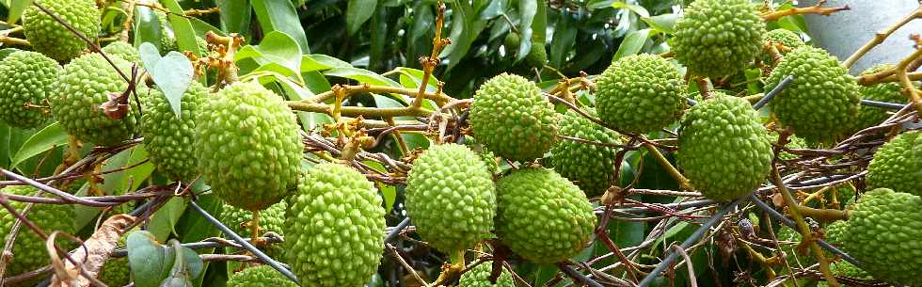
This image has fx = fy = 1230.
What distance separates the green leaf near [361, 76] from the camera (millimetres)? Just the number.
521
